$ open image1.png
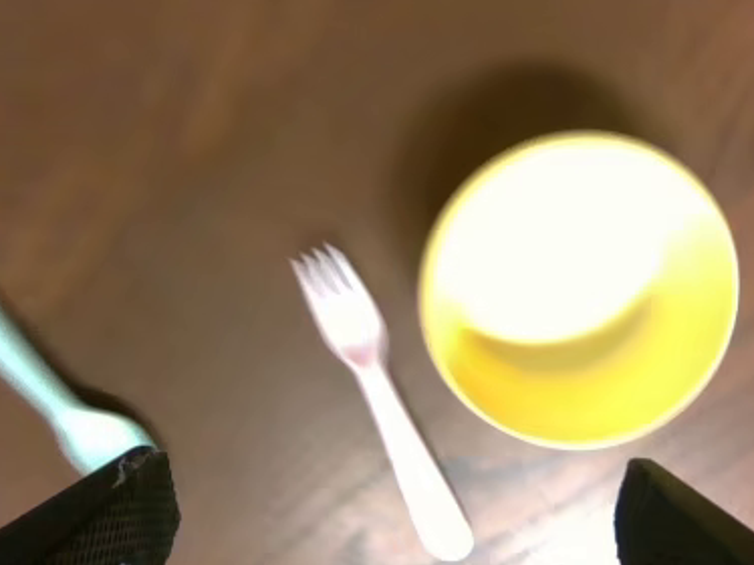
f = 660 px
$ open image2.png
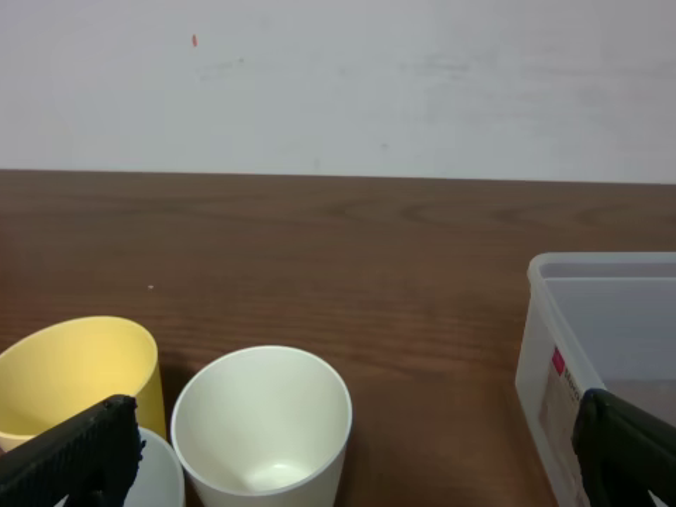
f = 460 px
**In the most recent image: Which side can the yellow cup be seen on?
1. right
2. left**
2

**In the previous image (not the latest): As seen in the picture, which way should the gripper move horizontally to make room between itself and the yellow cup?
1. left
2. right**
1

